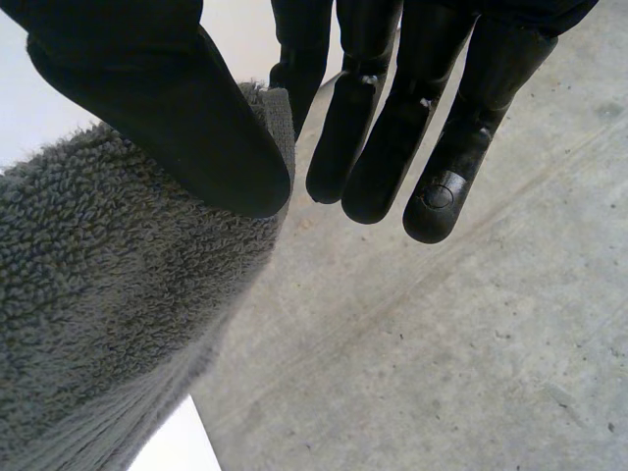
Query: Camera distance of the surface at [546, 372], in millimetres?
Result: about 639 mm
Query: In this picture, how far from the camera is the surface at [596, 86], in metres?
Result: about 0.803 m
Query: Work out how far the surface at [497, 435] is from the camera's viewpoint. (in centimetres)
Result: about 62.4 cm
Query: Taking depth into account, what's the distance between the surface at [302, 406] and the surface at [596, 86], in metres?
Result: about 0.889 m
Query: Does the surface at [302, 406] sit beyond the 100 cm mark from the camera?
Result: no
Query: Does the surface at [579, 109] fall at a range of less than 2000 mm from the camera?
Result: yes
